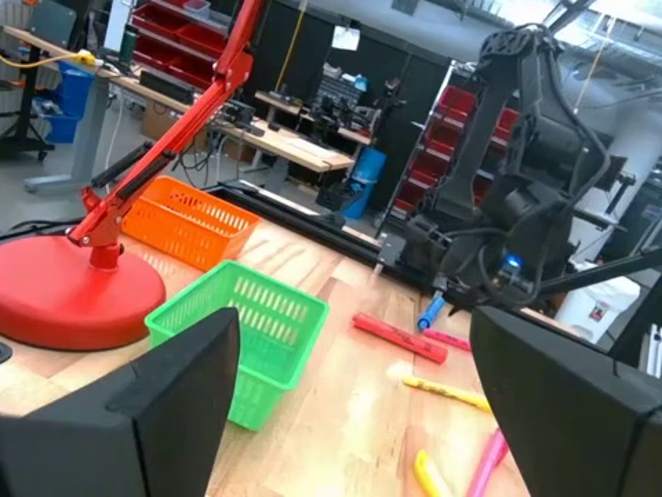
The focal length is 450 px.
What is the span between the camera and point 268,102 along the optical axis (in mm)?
5000

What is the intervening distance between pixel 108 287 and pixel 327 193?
1.854 m

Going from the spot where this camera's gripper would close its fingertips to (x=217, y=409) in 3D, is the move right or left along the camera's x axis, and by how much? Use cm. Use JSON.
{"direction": "left", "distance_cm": 3.0}

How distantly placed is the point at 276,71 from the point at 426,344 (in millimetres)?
5315

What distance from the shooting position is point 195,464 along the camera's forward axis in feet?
0.252

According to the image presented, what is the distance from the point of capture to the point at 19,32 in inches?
89.80

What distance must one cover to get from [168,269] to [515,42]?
1.874 ft

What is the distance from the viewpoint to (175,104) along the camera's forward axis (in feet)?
7.049

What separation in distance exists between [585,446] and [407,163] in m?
5.190

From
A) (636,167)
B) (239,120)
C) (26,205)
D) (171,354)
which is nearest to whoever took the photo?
(171,354)

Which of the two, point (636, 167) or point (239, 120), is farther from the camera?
point (636, 167)

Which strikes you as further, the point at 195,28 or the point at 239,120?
the point at 195,28

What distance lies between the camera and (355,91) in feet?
16.813

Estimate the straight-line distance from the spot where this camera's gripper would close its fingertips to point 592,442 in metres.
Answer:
0.053

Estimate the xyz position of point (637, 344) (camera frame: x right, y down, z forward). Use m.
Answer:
(0.491, 0.154, 0.719)

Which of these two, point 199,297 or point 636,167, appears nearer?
point 199,297

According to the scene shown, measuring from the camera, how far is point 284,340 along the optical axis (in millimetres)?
440

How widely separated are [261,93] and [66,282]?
506.4 centimetres

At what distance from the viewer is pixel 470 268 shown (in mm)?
552

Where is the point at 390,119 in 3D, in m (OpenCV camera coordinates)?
(0.677, -1.462, 5.100)

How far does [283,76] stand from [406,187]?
1966 mm

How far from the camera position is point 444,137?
193.31 inches

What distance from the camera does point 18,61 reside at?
8.481 feet

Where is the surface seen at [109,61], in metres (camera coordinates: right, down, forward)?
(-1.213, -1.023, 2.406)

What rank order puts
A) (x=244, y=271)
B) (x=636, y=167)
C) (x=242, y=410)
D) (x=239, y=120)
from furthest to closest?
(x=636, y=167)
(x=239, y=120)
(x=244, y=271)
(x=242, y=410)

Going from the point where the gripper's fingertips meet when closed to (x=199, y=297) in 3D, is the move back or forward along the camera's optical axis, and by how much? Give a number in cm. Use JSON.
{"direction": "forward", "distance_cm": 27.3}

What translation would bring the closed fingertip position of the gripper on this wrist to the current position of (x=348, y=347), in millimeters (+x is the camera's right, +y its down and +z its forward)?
(12, 90, 390)
